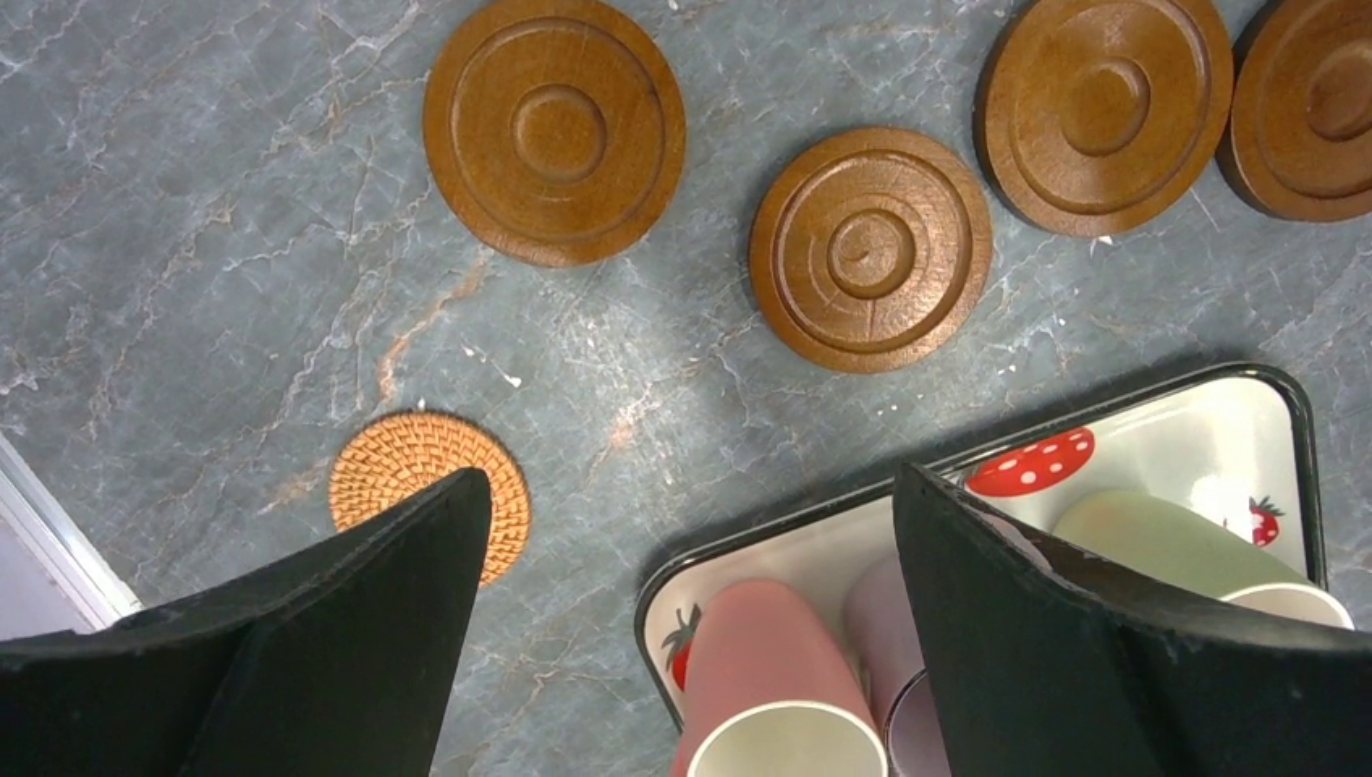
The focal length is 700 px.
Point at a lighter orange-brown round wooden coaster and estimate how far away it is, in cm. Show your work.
Pixel: (1107, 80)
Opposite edges: (978, 118), (1225, 118)
Span in the image = 1225 - 978 = 247 px
Actual span ~ 11.1 cm
Distance from the camera = focal length * actual span / span in the image = 700 * 11.1 / 247 = 31.5 cm
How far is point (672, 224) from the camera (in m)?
0.314
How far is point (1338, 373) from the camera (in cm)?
35.3
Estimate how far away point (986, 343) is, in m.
0.339
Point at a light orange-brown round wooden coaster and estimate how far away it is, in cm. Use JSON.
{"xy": [1298, 146], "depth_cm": 30.9}
